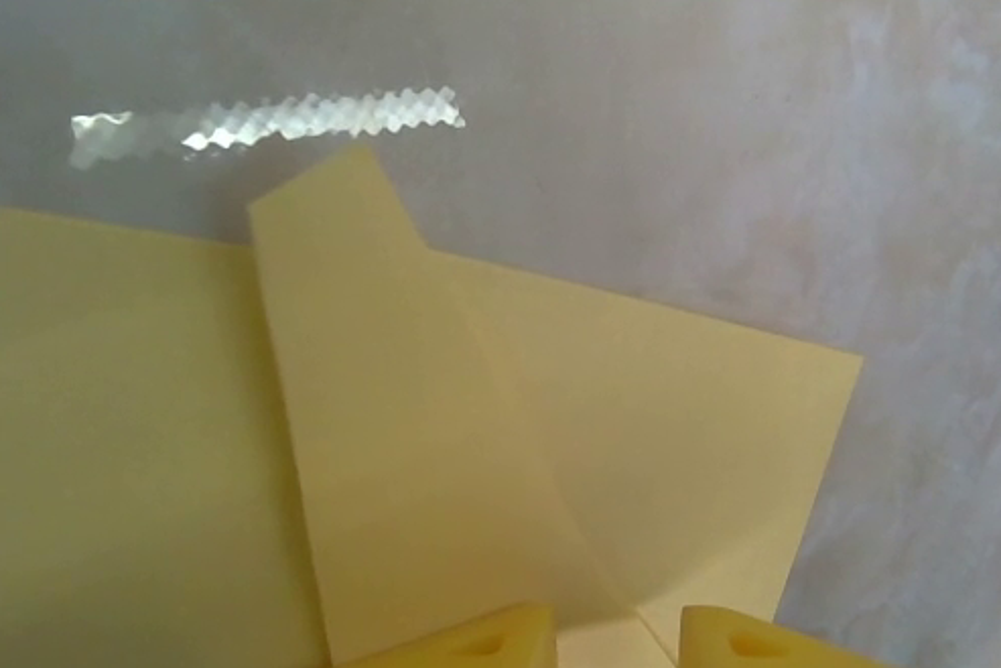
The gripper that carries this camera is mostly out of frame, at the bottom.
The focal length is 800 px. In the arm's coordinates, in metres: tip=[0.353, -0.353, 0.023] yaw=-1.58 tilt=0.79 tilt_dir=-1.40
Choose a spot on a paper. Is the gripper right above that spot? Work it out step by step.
Paper: pixel (664, 445)
Going straight down, the gripper lands at: (581, 617)
Offset right in the image ~ 0.013 m
Offset up in the image ~ 0.019 m
Image right, in the arm's axes = (cos(yaw), sin(yaw)) = (cos(-1.58), sin(-1.58)) = (-0.009, -1.000)
Image up, in the arm's axes = (-sin(yaw), cos(yaw)) = (1.000, -0.009)
Move = offset right * image right + offset up * image up = 0.013 * (-0.009, -1.000) + 0.019 * (1.000, -0.009) = (0.019, -0.013) m
Target = tip + move = (0.353, -0.353) + (0.019, -0.013) = (0.372, -0.366) m
Length of the move = sqrt(0.019**2 + (-0.013)**2) = 0.023 m
Lined up (within 0.02 m)? 0.023 >= 0.02, so no
